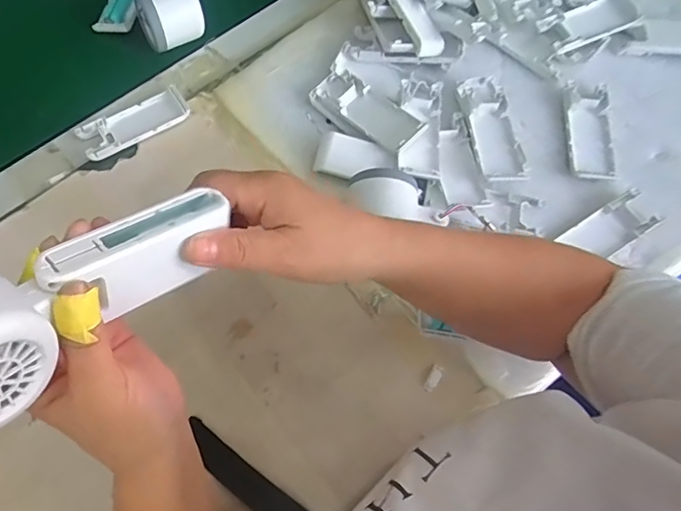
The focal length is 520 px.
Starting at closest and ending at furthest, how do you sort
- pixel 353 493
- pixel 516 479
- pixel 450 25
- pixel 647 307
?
pixel 516 479, pixel 647 307, pixel 353 493, pixel 450 25

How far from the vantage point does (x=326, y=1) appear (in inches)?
21.88

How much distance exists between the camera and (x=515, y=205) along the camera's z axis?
1.663ft

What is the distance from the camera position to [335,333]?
44.8 centimetres

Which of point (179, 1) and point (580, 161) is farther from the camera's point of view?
point (580, 161)

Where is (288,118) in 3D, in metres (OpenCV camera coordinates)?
(-0.054, -0.134, 0.502)

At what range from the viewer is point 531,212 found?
1.636 ft

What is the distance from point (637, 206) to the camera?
52.0 cm

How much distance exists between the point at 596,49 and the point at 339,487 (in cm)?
48.9

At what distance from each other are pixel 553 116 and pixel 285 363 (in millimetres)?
353

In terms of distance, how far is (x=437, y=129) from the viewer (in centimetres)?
49.7

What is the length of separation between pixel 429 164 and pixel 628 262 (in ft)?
0.642

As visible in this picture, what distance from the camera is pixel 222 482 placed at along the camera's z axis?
1.276 feet

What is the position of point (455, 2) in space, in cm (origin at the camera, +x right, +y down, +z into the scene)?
(10.7, -24.9, 53.5)

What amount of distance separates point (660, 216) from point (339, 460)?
1.160ft

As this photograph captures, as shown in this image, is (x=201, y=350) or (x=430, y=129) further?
(x=430, y=129)

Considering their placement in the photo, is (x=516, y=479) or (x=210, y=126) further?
(x=210, y=126)

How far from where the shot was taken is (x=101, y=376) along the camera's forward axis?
220 millimetres

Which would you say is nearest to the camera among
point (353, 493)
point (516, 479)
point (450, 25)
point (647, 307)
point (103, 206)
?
point (516, 479)

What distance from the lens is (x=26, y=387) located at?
0.642 ft

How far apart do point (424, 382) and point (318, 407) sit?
3.66 inches

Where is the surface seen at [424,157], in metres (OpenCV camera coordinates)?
(0.072, -0.090, 0.495)

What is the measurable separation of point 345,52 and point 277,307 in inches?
10.46
